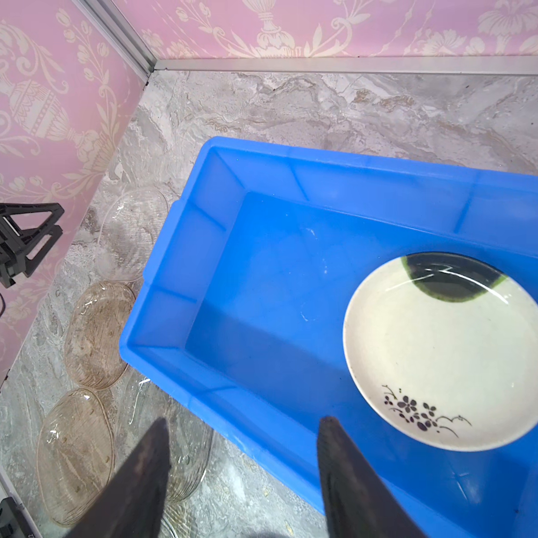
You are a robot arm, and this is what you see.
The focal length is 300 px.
Operator: At what distance from the camera does the cream plate at (450, 344) appear? Round it. Don't use digits.
Robot: Twenty-six centimetres
Operator: The cream plate at (450, 344), left or right of the fingertips, and how much? Round it. Don't use digits.
Robot: Right by eighteen centimetres
